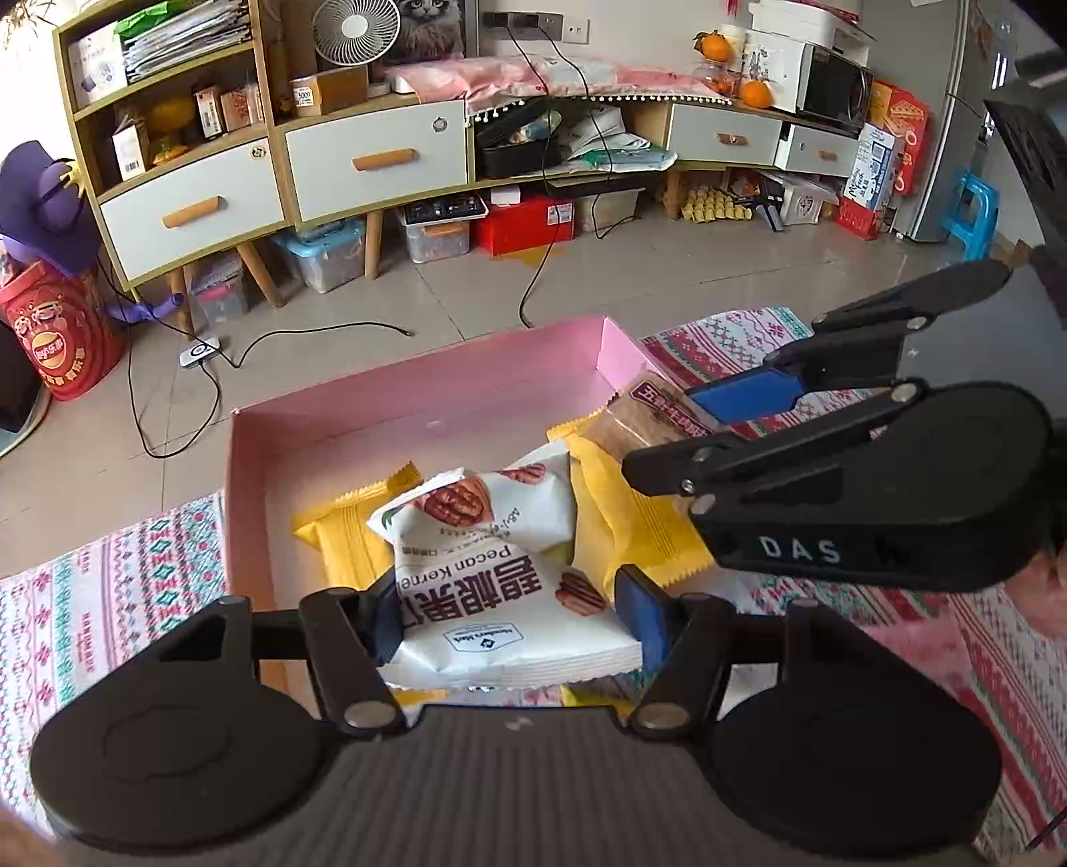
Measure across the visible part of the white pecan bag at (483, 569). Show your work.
True size ≈ 6.4 cm
Endpoints: (455, 468), (517, 689)
Apparent size = √((517 - 455)² + (689 - 468)²) = 230 px
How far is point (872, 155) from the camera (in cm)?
121.2
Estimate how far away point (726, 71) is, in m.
1.11
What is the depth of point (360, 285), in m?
1.03
